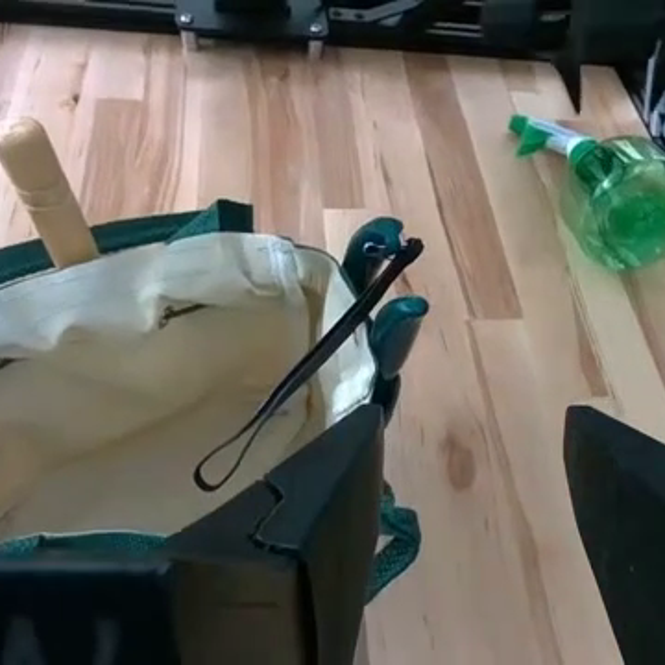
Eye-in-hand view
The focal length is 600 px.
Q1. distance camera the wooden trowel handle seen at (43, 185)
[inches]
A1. 7.9 inches

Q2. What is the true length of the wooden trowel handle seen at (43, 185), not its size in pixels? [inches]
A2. 2.2 inches

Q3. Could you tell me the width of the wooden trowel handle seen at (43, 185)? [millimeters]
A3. 17 millimeters

